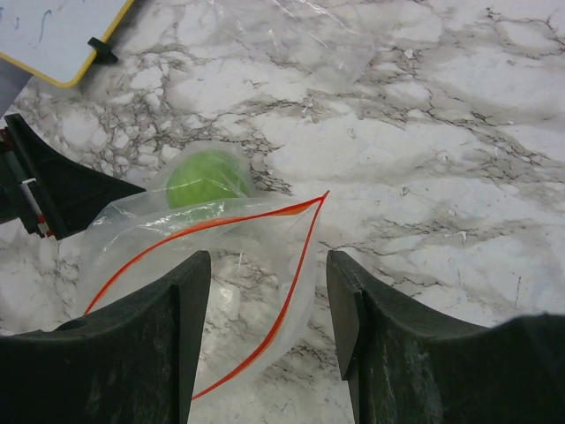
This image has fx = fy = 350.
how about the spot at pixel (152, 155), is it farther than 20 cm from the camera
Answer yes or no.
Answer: Yes.
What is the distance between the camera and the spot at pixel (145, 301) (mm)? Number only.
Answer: 89
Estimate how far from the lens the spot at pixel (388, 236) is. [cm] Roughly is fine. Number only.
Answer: 29
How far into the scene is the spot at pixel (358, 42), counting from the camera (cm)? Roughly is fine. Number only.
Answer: 37
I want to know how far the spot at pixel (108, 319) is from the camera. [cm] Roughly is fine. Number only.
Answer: 8
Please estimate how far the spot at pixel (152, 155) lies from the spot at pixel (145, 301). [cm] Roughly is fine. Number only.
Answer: 36
